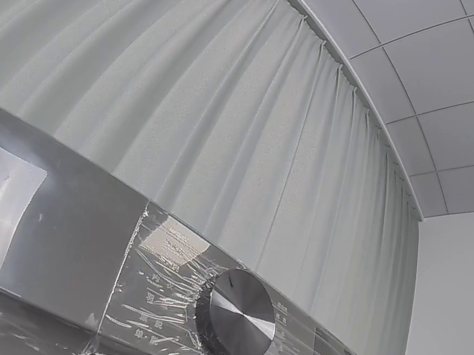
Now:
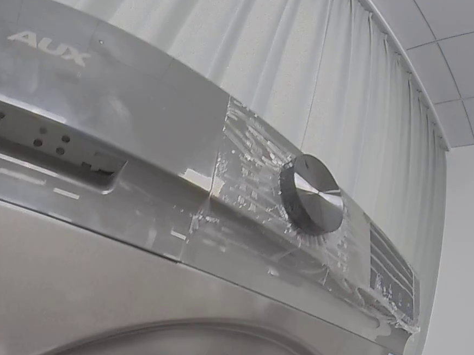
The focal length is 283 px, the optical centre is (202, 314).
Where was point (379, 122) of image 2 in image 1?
[354, 195]
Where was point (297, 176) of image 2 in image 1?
[217, 297]
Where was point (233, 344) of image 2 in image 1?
out of view
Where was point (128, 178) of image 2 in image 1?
[4, 312]
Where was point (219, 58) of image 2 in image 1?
[201, 126]
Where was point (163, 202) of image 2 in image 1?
[44, 339]
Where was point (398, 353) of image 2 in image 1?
out of view
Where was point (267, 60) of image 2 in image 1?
[248, 131]
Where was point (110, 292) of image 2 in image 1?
out of view
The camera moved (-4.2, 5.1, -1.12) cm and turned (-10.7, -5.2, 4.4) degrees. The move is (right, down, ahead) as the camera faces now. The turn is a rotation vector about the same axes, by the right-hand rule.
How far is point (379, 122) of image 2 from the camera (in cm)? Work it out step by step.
Same point in image 1: (354, 195)
Lens distortion: too large to triangulate
Estimated depth ≈ 122.4 cm
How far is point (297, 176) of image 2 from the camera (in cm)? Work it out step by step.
Same point in image 1: (217, 297)
Lens distortion: too large to triangulate
Estimated depth ≈ 16.9 cm
